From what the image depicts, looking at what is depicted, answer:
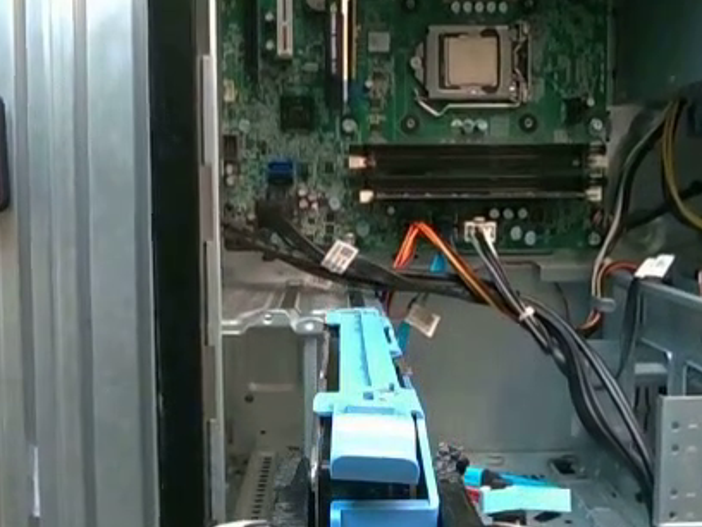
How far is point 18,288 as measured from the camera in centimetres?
44.5

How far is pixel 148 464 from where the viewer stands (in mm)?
463

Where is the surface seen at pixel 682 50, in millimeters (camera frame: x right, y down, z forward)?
(173, -111, 354)

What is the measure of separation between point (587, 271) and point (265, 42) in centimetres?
25.1

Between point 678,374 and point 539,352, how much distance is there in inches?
4.79

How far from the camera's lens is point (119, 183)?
0.439 meters

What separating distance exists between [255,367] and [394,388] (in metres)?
0.296

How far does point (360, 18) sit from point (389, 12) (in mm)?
18

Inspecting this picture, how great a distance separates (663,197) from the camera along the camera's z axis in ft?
1.460

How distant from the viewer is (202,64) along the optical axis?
27.0 centimetres

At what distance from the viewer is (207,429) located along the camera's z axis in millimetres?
286

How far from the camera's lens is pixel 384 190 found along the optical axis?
16.26 inches

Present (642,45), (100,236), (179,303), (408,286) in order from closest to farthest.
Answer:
(179,303) → (408,286) → (642,45) → (100,236)

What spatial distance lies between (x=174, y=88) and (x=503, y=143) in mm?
229

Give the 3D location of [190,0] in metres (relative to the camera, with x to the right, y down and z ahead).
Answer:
(-0.064, -0.105, 0.263)

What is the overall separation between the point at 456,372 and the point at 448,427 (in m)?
0.038

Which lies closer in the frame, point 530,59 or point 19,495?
point 530,59

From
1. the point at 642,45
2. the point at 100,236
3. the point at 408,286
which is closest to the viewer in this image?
the point at 408,286

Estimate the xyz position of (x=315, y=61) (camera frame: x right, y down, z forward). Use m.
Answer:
(-0.022, -0.126, 0.416)

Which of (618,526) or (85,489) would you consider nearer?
(618,526)

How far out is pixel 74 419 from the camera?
1.506ft

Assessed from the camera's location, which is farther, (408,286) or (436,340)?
(436,340)

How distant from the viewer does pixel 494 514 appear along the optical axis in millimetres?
255
